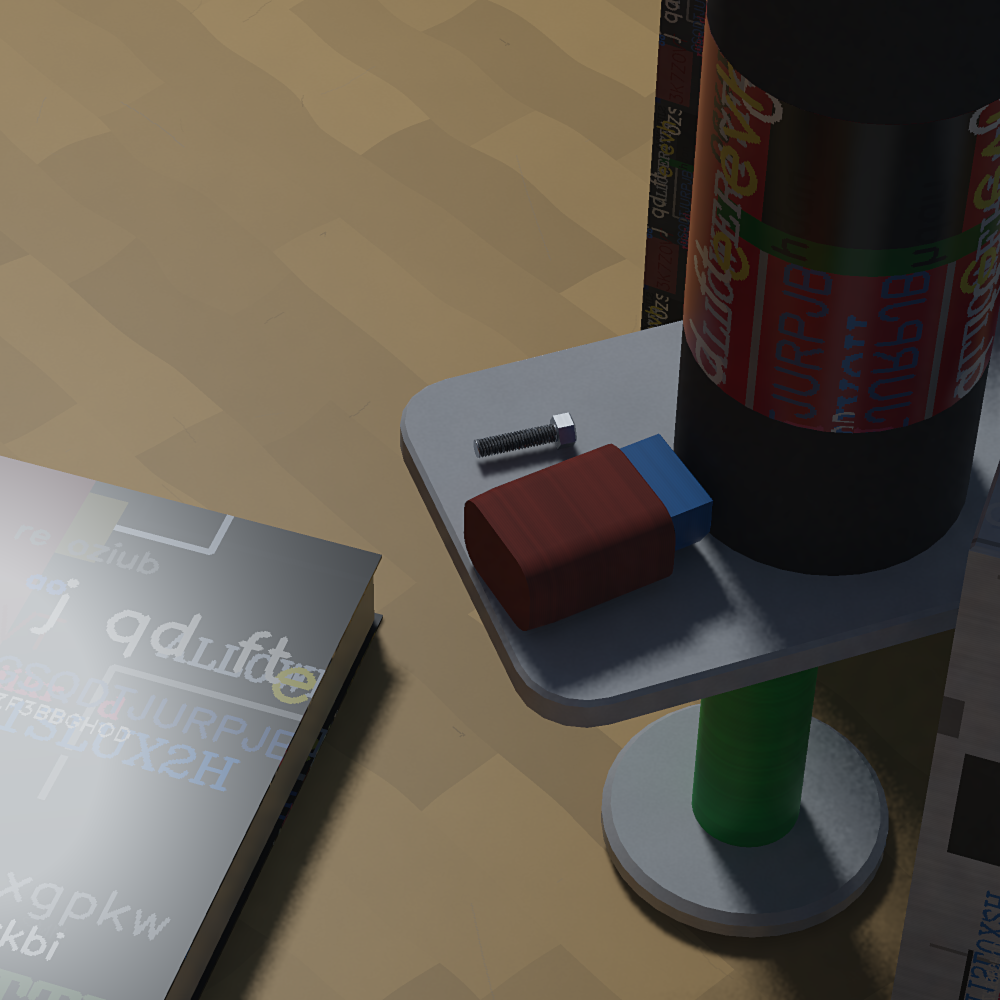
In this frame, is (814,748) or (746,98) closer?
(746,98)

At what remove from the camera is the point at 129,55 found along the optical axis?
0.945 metres

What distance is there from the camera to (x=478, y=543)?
643 mm

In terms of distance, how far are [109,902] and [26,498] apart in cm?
12.3

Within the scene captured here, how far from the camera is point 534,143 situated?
0.921 meters

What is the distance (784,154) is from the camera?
57.8cm

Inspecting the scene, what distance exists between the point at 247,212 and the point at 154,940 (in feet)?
0.851

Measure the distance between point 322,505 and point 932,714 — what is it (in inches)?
6.31

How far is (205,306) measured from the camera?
87.4cm

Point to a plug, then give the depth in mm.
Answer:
[585, 530], 632 mm

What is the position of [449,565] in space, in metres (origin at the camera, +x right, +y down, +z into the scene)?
(-0.012, 0.016, 0.812)

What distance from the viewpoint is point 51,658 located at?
2.492 ft

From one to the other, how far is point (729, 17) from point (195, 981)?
0.263 m

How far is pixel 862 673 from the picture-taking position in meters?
0.790

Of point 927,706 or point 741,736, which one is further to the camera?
point 927,706

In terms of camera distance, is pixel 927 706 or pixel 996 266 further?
pixel 927 706

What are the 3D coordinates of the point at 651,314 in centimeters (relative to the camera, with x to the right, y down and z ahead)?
(3.7, -4.5, 80.1)

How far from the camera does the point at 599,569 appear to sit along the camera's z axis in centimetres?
63.1
